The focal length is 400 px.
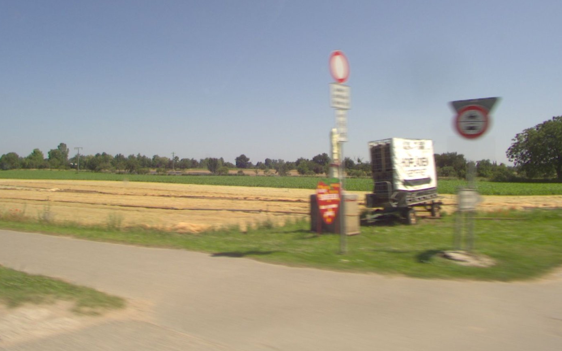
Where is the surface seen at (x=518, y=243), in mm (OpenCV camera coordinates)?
(5161, 1422, 9224)

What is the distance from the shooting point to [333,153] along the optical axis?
1197 cm

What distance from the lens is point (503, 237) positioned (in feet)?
34.1

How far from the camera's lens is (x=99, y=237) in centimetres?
922

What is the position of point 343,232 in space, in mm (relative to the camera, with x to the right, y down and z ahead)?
(1749, 1521, 11452)

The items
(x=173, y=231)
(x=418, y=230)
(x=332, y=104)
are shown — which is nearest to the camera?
(x=332, y=104)

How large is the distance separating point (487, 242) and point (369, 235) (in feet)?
10.3

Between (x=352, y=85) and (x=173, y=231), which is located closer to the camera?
(x=352, y=85)

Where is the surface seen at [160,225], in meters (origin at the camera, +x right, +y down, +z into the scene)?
(-3.89, 1.56, 12.64)

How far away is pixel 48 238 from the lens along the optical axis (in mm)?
9050

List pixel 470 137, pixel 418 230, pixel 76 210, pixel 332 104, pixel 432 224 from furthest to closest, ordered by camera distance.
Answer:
pixel 76 210, pixel 432 224, pixel 418 230, pixel 470 137, pixel 332 104

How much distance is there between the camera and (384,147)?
14.8 metres

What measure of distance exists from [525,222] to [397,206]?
14.2 feet

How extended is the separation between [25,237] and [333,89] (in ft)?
26.6

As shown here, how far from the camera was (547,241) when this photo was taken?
9505 mm

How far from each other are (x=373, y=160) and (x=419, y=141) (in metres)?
2.52

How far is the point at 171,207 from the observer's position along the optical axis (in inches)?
936

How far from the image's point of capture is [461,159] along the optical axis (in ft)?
24.1

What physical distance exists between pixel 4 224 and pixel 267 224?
7.99 metres

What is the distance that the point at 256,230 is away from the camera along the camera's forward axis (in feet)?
40.1

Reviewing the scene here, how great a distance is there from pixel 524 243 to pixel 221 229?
767 cm

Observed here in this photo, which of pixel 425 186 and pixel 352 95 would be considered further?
pixel 425 186
